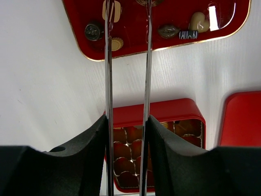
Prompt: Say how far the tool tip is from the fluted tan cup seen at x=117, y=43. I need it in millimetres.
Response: 134 millimetres from the fingertips.

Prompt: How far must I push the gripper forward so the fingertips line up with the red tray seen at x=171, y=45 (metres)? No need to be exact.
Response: 0.12 metres along the approach axis.

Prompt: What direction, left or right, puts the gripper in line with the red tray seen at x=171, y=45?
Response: The answer is right.

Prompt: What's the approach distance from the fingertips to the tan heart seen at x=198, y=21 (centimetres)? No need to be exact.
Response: Something like 14 centimetres.

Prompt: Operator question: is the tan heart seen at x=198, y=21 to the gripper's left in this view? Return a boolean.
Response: false

